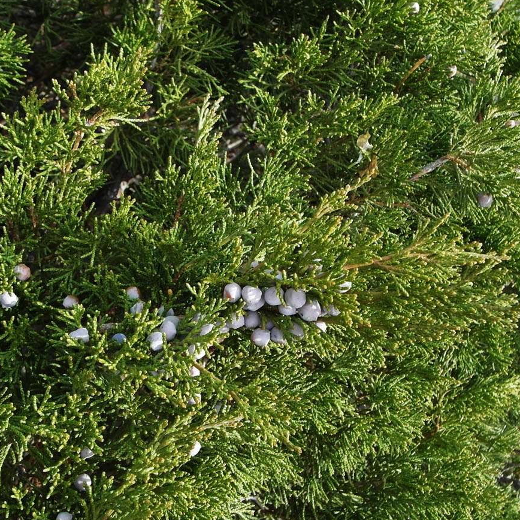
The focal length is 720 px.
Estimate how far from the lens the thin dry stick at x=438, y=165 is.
Looks like 30.0 centimeters.
